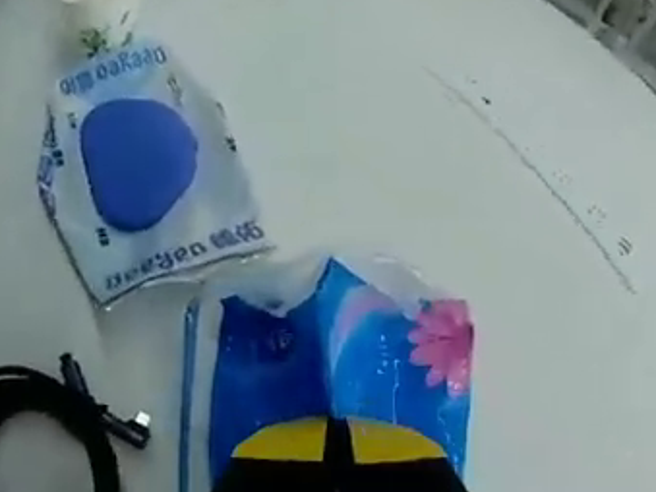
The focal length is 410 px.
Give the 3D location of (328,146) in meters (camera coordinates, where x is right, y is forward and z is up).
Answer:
(0.000, 0.293, 0.073)

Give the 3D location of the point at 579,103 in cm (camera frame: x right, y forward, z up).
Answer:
(33.0, 44.2, 18.7)

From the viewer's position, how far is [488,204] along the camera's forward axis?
295 millimetres

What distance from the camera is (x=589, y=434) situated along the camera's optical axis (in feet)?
0.674

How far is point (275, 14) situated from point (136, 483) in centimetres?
44.0

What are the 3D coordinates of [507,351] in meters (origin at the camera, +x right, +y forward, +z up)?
(0.111, 0.230, -0.065)

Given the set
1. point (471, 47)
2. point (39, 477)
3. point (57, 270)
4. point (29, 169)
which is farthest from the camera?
point (471, 47)

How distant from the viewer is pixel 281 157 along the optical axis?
0.278 m

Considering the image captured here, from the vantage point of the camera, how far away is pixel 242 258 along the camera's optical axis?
0.212m

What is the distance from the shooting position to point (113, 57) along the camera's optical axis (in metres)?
0.264

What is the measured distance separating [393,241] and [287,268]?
7.2 cm

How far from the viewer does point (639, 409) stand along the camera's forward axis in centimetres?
22.0

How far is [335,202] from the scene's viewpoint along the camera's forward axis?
26.6cm

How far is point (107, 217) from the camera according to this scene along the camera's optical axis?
0.216 m

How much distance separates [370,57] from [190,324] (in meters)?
0.309

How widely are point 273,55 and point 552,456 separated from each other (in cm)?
38.7

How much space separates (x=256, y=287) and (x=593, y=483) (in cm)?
24.5

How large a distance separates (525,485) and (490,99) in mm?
355

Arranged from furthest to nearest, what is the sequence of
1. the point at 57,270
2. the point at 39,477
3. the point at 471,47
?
1. the point at 471,47
2. the point at 57,270
3. the point at 39,477

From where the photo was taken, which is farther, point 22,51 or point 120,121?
point 22,51

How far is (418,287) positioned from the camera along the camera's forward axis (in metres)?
0.243

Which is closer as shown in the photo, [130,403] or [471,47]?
[130,403]

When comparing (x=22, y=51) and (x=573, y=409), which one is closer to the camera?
(x=573, y=409)
